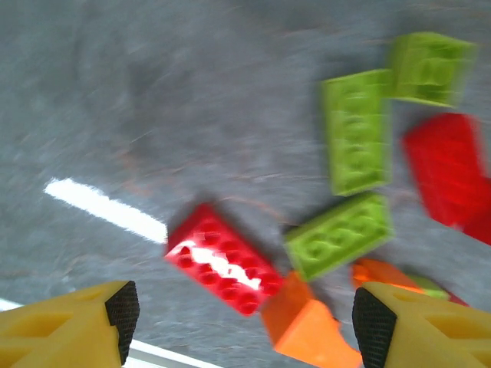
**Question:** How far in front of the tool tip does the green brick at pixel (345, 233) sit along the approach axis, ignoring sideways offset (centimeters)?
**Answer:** The green brick at pixel (345, 233) is 8.5 cm ahead.

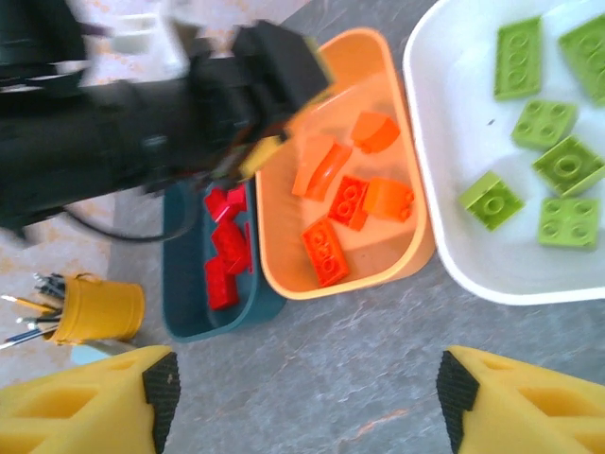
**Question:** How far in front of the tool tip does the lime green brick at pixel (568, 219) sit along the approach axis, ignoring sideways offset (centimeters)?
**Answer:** The lime green brick at pixel (568, 219) is 15.2 cm ahead.

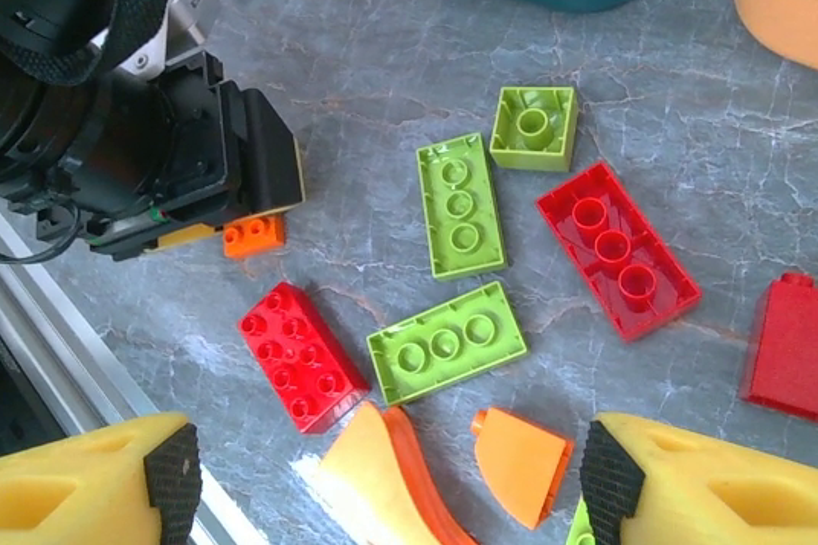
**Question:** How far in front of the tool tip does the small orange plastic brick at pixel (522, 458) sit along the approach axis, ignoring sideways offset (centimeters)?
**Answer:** The small orange plastic brick at pixel (522, 458) is 8.0 cm ahead.

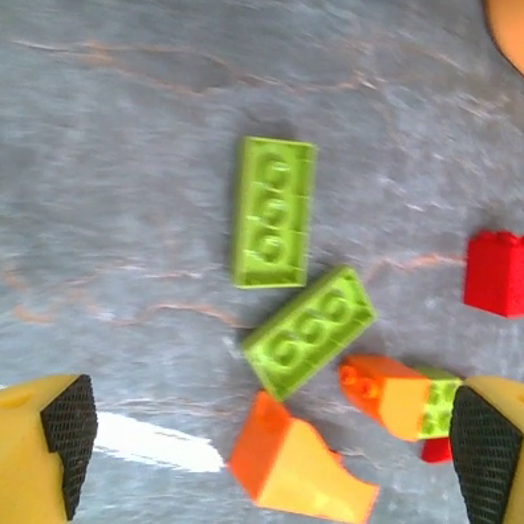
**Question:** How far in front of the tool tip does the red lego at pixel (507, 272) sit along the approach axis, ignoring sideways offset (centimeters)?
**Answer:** The red lego at pixel (507, 272) is 16.7 cm ahead.

